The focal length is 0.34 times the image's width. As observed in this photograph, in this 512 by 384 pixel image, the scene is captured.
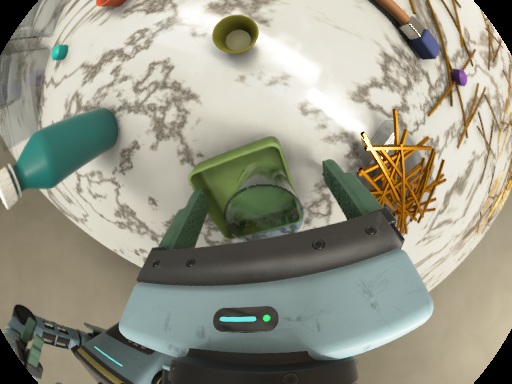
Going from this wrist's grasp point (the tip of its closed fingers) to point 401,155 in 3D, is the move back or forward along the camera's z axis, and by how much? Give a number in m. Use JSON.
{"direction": "back", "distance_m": 0.025}

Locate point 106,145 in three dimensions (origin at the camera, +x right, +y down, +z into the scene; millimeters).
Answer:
(-165, -51, 139)

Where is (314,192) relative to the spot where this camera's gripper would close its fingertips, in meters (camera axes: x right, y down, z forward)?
(0.060, 0.007, 0.038)

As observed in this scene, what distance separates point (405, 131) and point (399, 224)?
12.8 cm

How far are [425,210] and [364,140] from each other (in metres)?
0.17

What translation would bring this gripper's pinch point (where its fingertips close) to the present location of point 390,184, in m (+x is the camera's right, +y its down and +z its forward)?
(0.134, -0.001, -0.008)

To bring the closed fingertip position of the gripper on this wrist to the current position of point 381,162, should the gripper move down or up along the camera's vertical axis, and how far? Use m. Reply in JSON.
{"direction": "up", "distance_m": 0.021}

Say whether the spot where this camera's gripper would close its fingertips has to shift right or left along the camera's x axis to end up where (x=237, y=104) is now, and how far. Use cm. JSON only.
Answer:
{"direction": "left", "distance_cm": 2.3}

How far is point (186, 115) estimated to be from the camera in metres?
0.15

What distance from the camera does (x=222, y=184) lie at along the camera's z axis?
7.28 inches

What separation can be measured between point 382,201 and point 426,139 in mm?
90

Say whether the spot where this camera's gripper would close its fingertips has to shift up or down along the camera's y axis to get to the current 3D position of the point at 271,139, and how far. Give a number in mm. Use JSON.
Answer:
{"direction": "up", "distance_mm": 38}

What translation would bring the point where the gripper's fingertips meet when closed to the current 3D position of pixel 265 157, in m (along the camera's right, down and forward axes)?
(0.003, -0.027, 0.015)

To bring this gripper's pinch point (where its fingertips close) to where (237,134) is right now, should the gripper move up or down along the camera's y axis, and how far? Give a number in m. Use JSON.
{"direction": "up", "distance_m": 0.048}

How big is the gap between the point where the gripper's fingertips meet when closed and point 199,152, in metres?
0.07

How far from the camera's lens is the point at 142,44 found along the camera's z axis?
10.4cm

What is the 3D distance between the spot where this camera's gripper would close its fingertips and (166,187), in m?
0.12

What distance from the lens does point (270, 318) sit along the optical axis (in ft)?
0.12

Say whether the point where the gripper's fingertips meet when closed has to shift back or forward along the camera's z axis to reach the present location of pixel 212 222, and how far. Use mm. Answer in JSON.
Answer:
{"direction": "forward", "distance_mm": 65}

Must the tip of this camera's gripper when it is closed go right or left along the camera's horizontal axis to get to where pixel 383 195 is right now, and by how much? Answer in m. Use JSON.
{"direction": "right", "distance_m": 0.130}
